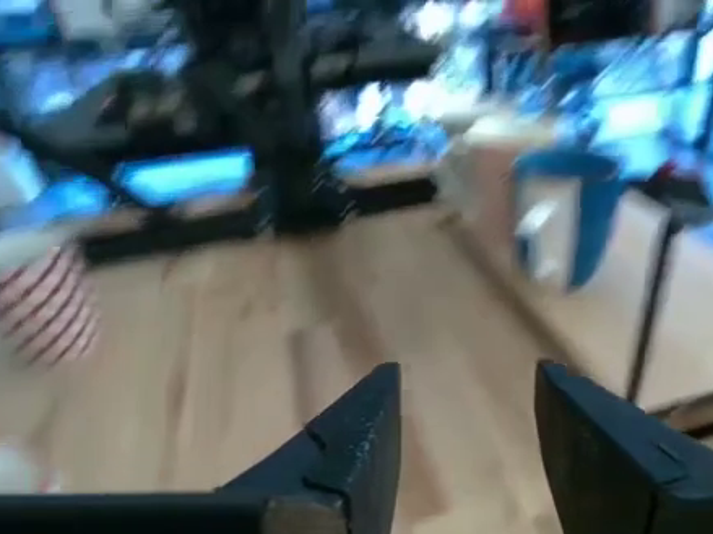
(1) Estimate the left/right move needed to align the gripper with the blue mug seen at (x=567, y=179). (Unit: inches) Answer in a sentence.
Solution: Measured sideways from the fingers, the position of the blue mug seen at (x=567, y=179) is 3.8 inches to the right.
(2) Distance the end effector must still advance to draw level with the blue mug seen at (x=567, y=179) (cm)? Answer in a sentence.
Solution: For the fingertips to be even with the blue mug seen at (x=567, y=179), the arm must advance 29.4 centimeters.
